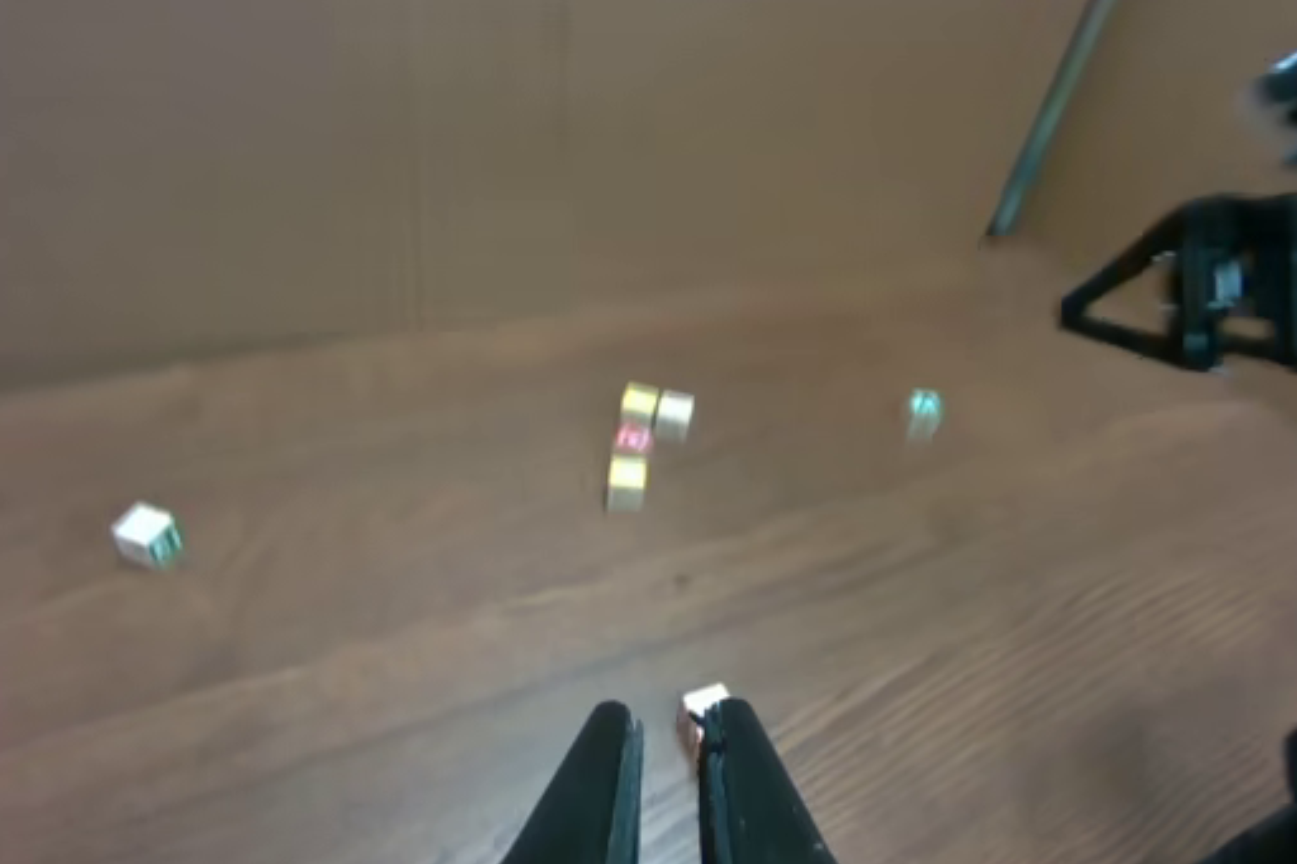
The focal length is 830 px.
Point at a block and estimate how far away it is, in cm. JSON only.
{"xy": [145, 535], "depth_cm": 58.8}
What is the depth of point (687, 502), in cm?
72.9
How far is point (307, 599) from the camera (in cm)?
60.3
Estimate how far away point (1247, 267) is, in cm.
31.8
